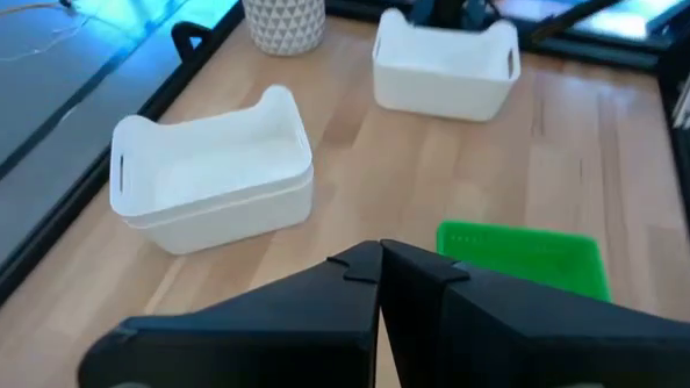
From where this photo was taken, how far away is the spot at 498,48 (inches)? 23.2
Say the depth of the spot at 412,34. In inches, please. 24.0
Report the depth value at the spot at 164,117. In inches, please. 22.4
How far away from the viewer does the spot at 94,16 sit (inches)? 92.1
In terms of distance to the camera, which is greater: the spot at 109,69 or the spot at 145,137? spot at 109,69
